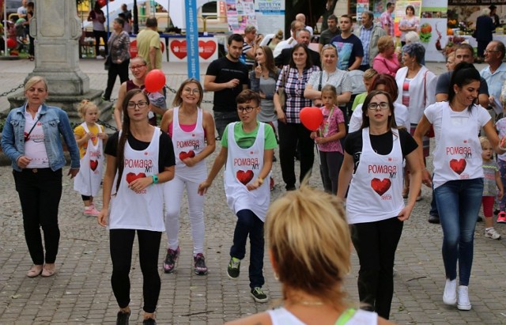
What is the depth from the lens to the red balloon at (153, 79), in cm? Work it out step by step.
Edge pixels: (154, 69), (154, 92)
Real span parallel to the image plane ≈ 22.5 cm
Span in the image = 92 - 69 = 23 px
Focal length ≈ 1500 px
Depth = focal length × real span / span in the image = 1500 × 22.5 / 23 = 1467.4 cm
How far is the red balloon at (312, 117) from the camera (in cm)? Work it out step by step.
Edge pixels: (311, 106), (311, 131)
Real span parallel to the image plane ≈ 22.8 cm
Span in the image = 131 - 106 = 25 px
Depth = focal length × real span / span in the image = 1500 × 22.8 / 25 = 1368.0 cm
